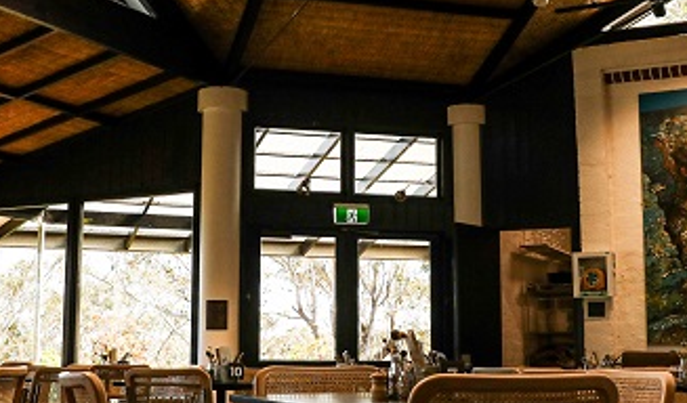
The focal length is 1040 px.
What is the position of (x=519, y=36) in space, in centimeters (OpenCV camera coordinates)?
(207, -193, 1229)

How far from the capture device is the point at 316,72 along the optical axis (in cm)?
1254

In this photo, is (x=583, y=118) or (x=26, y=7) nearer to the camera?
(x=26, y=7)

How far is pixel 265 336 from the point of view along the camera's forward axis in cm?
1217

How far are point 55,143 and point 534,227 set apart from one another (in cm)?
615

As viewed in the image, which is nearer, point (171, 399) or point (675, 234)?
point (171, 399)

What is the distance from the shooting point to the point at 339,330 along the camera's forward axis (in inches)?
486

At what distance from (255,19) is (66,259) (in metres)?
4.26

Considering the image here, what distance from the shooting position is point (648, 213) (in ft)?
40.0

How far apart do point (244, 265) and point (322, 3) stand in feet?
10.4

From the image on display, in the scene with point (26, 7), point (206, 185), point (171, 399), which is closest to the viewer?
point (171, 399)

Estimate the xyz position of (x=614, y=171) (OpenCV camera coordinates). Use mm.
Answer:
(3223, -361, 12474)

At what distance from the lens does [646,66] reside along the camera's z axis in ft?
41.1

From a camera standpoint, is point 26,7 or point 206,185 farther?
point 206,185

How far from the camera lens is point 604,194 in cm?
1248

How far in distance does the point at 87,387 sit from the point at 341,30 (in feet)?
29.9

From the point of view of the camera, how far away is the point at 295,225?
12.3m

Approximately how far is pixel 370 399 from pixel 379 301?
895 centimetres

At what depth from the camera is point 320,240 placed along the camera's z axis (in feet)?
41.1

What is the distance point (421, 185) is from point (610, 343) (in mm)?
2954

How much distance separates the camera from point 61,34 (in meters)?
10.4

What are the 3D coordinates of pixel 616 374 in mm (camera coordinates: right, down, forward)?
(1053, 670, 4033)

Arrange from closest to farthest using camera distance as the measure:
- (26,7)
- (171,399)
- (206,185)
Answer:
(171,399) < (26,7) < (206,185)
